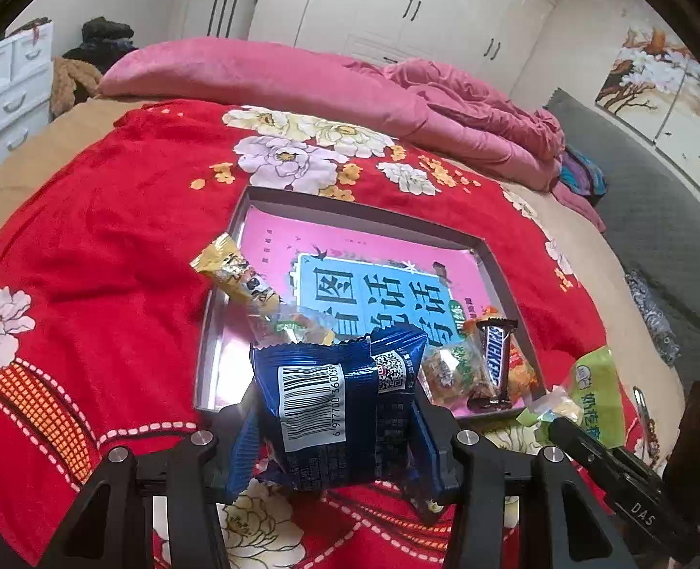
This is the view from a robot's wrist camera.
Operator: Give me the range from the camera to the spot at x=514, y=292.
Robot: 359 mm
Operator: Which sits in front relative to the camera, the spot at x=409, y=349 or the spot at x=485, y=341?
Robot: the spot at x=409, y=349
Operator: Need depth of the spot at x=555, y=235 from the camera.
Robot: 642 mm
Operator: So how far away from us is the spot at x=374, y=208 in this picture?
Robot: 327 mm
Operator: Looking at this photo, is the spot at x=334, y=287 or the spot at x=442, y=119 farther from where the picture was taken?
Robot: the spot at x=442, y=119
